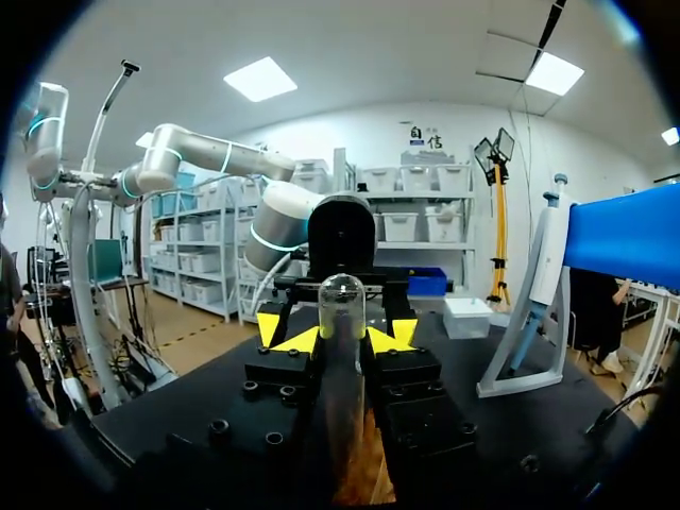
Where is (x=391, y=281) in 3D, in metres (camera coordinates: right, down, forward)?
(0.045, 0.032, 0.213)

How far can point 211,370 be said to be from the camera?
0.990ft

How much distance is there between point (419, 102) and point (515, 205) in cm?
161.7

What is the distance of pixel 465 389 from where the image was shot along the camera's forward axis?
0.841 feet

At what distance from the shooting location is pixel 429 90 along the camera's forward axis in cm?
190.9

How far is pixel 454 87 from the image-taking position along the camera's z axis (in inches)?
68.81

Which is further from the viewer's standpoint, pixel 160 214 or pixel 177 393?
pixel 160 214

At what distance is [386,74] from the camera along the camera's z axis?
174.5 cm

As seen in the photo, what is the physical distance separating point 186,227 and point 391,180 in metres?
2.714

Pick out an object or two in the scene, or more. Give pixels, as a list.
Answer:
- test tube [342, 313]

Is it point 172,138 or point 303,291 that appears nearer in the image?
point 303,291

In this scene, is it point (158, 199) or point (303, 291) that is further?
point (158, 199)

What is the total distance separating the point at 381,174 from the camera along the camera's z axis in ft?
6.180

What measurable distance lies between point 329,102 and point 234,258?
2.301m

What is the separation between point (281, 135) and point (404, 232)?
2.138m

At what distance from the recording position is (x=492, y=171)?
1619mm

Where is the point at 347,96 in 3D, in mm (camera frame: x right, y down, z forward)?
(39, -1761, 2174)

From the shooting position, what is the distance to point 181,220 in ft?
9.492
